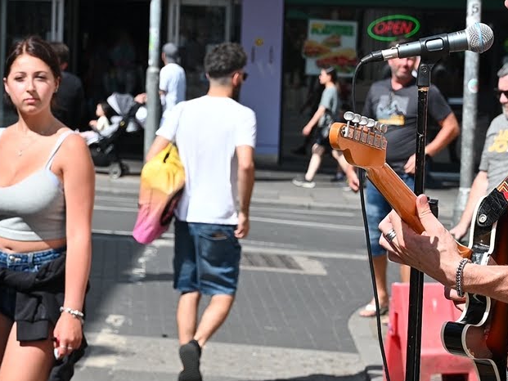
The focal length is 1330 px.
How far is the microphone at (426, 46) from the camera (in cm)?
350.4
